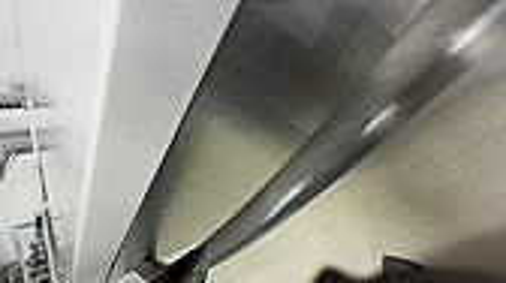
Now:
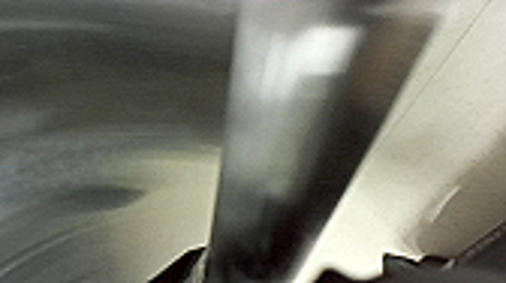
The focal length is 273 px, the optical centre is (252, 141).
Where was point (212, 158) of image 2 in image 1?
[310, 116]
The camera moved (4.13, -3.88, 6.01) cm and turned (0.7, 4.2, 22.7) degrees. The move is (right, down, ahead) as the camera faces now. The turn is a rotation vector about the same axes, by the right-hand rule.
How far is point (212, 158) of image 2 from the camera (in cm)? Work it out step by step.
In image 1: (310, 116)
Lens distortion: small
Without the rotation = (310, 116) rotated by (-0.7, -4.2, -22.7) degrees = (277, 103)
Disparity in x = 277 - 212 = 65 px
Pixels from centre = 277 - 252 = 25 px
Depth = (focal length × move right - pixels from centre × move ahead) / disparity = (273 × 4.13 - 25 × 6.01) / 65 = (1127.49 - 150.25) / 65 = 977.24 / 65 = 15.0 cm
